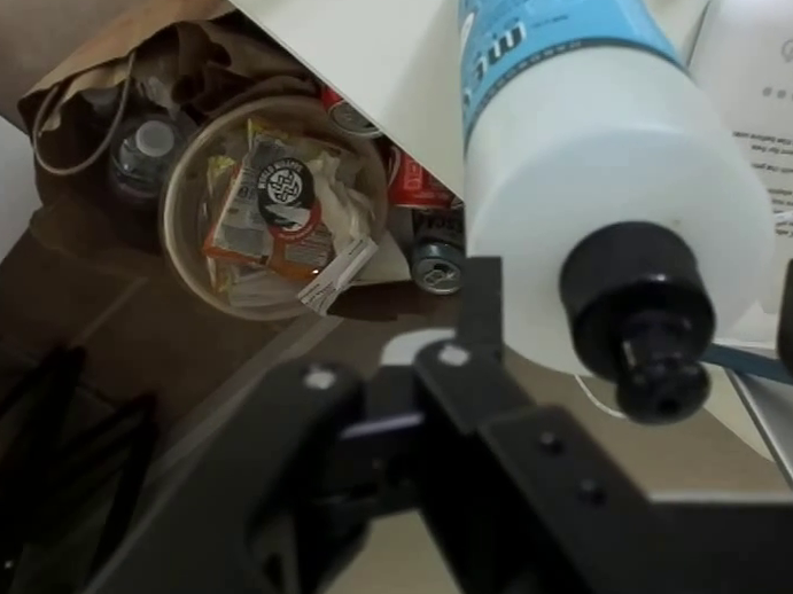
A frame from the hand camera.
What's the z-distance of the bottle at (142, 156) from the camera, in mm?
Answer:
688 millimeters
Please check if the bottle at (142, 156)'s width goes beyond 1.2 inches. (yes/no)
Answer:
yes
